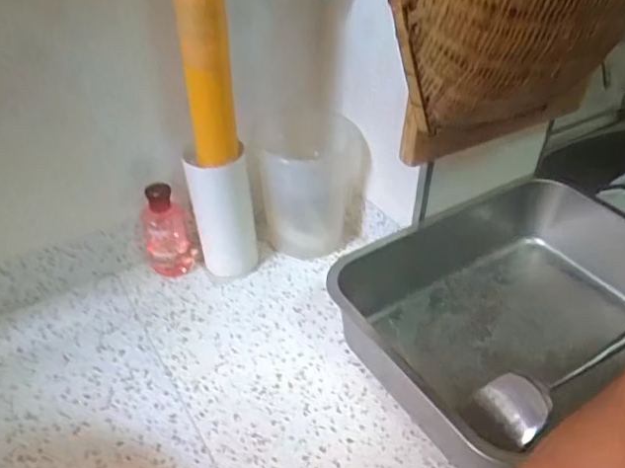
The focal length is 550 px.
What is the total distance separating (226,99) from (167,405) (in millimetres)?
333

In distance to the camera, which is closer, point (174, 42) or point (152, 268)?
point (174, 42)

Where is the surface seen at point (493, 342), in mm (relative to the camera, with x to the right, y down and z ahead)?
(215, 128, 650)

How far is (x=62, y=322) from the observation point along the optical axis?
2.202 ft

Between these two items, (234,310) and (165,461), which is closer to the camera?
(165,461)

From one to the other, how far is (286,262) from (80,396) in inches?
11.78

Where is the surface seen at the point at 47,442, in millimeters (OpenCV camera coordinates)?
(-263, 208, 553)

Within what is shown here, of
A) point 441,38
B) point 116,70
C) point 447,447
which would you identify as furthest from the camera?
point 116,70

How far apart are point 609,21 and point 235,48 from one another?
0.43 meters

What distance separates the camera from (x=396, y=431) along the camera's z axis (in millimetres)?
562

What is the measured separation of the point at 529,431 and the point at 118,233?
0.53 meters

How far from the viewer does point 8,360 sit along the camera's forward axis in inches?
24.73

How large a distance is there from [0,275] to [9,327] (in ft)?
0.21

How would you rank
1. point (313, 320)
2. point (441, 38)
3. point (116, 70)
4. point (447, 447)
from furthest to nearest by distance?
point (313, 320), point (116, 70), point (447, 447), point (441, 38)

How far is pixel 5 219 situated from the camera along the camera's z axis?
623mm

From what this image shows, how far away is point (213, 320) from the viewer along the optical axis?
0.68 meters

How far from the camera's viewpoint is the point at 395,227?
711 millimetres

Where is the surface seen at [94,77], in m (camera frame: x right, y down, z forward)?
(-0.237, -0.170, 0.608)

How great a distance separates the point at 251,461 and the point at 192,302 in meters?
0.23

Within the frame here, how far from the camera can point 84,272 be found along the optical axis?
2.323ft

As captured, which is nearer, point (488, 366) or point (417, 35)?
point (417, 35)

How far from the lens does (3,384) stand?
23.77 inches

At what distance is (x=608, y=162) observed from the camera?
1008mm
